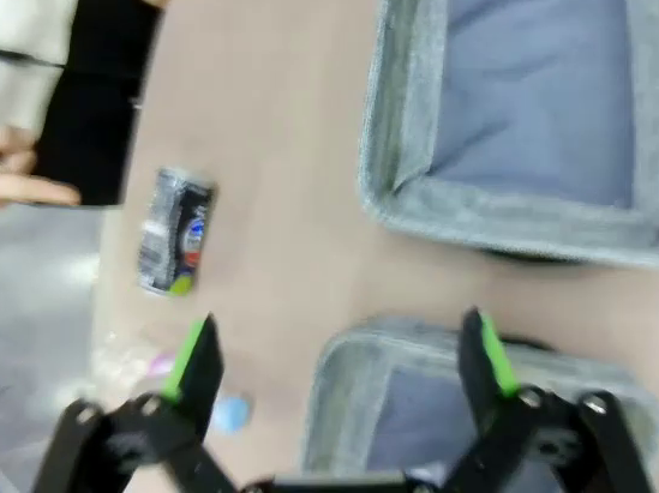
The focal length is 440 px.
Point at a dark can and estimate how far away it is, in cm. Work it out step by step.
Location: (174, 223)
Endpoints: (161, 293), (186, 173)
Size in the image = √((186 − 161)² + (293 − 173)²) = 123 px
Real size ≈ 10.6 cm
Depth = focal length × real size ÷ size in the image = 440 × 10.6 ÷ 123 = 37.9 cm
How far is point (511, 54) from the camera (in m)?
0.297
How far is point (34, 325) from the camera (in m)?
1.778
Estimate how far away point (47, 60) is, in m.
0.427
